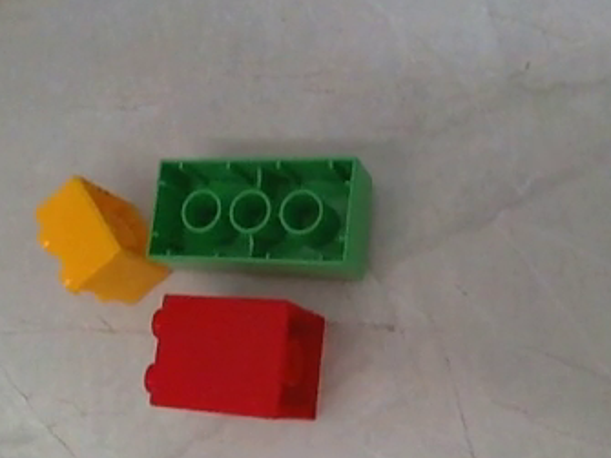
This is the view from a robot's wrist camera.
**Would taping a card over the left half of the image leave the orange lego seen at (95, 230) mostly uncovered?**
No.

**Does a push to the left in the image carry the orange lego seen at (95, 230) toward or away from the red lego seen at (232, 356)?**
Away from.

